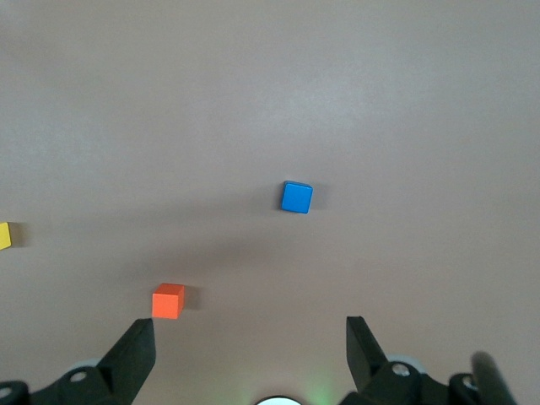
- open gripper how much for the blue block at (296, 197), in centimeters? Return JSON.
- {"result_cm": 5.2}
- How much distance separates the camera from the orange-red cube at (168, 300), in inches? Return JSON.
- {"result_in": 24.7}
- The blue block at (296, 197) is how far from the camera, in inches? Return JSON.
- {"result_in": 23.4}
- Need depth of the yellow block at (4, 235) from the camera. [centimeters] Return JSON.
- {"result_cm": 63.9}
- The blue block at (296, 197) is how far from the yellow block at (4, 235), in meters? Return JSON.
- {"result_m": 0.579}
